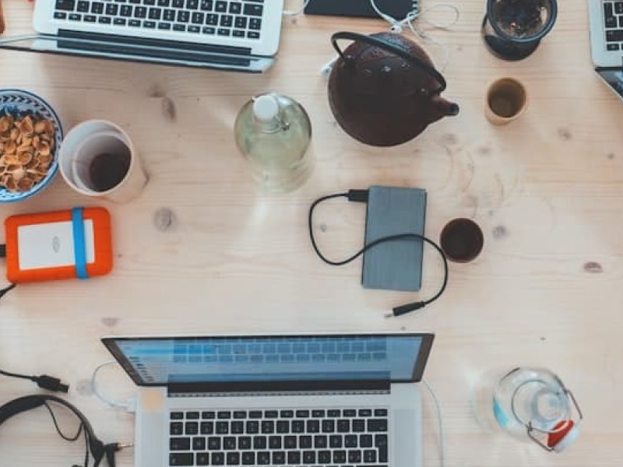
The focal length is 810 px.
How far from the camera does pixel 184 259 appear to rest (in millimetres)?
1077

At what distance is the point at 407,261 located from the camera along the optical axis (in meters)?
1.05

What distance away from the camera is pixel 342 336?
0.85 meters

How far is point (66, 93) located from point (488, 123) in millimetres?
567

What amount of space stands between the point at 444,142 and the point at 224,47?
1.02ft

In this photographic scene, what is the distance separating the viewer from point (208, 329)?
106 cm

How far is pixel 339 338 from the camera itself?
33.9 inches

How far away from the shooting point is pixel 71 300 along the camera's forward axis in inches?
42.5

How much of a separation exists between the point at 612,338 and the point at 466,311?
0.64 ft

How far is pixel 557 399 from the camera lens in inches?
39.4

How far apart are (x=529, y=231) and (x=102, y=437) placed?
2.00 feet

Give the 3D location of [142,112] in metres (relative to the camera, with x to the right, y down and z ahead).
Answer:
(-0.22, -0.16, 1.10)

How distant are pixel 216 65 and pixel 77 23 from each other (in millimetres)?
188

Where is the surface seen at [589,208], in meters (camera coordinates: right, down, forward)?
(0.37, -0.03, 1.06)

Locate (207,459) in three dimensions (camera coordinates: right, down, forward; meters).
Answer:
(-0.12, 0.27, 0.99)

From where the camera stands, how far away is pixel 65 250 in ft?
3.50

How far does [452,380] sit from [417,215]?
22cm

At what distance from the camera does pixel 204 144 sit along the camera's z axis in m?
1.09
